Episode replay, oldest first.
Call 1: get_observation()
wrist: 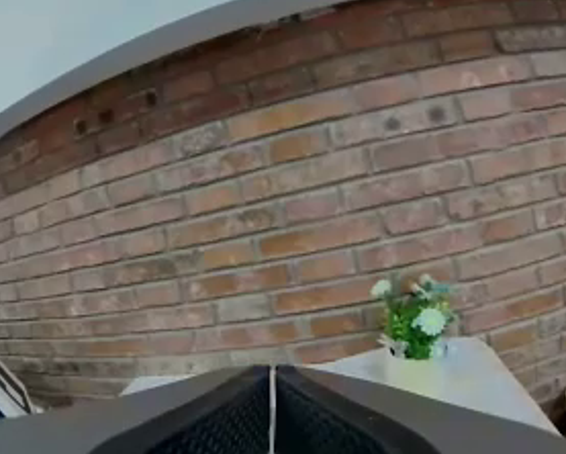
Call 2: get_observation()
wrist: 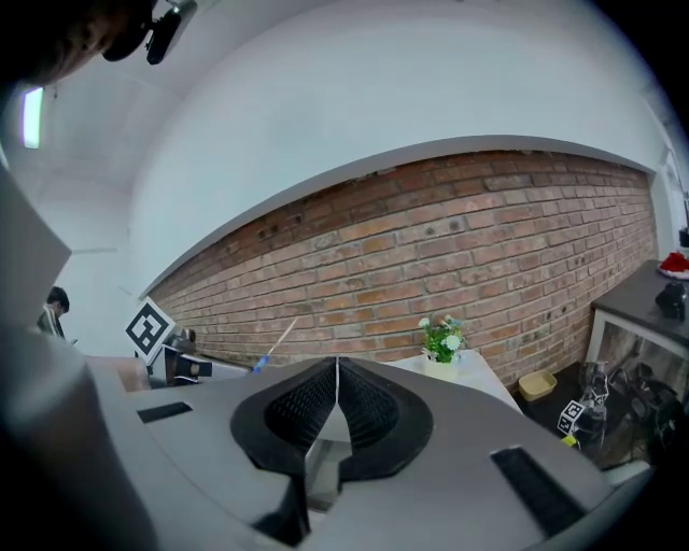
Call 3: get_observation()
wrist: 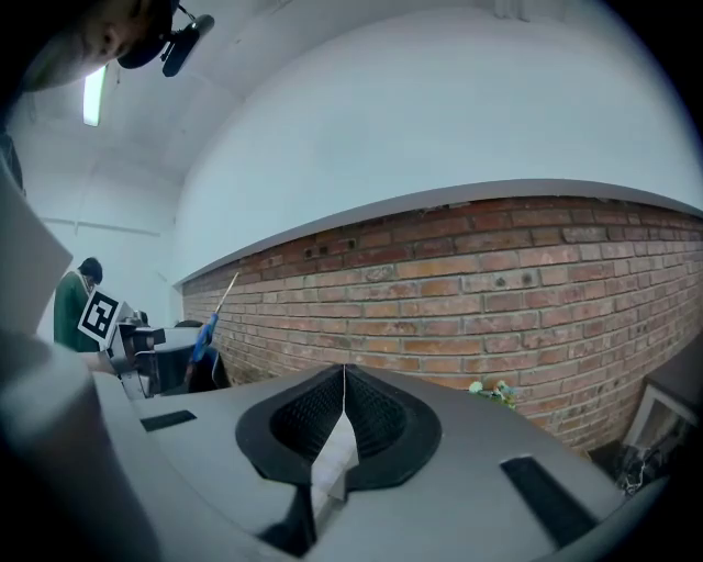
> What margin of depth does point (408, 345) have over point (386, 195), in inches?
4.1 inches
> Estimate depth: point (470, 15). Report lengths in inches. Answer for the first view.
18.5 inches
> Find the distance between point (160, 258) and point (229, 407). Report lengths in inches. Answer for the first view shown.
23.9 inches
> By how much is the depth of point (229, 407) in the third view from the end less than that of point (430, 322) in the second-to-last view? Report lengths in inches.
17.2 inches
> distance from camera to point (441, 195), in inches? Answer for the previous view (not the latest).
18.1 inches
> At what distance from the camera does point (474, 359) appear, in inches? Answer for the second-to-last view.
16.8 inches
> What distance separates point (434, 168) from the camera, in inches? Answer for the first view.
20.9 inches
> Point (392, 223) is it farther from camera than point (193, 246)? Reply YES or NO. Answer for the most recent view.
NO
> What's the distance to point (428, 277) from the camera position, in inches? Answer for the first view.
21.3 inches
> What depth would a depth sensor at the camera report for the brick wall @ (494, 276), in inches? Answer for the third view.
14.9 inches
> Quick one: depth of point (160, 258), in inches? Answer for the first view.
25.0 inches
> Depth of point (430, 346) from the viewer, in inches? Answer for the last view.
17.9 inches
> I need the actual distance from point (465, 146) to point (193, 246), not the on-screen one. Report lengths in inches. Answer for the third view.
68.8 inches
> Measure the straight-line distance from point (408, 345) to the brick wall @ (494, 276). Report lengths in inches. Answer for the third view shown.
13.0 inches
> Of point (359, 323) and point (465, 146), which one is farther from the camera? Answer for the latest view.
Point (359, 323)
